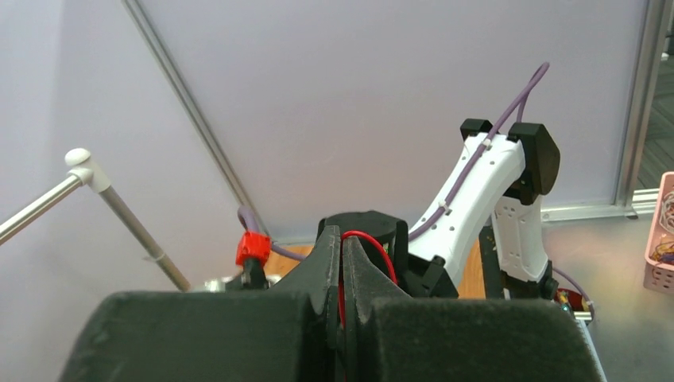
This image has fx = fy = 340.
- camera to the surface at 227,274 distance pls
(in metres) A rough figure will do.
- around 1.02 m
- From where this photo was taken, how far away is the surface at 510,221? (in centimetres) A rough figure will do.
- around 50 cm
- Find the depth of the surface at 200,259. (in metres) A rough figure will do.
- around 0.92 m
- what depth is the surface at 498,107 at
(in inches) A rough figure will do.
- around 30 in
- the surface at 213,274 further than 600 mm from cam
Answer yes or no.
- yes
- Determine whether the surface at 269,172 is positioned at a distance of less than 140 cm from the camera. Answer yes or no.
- yes
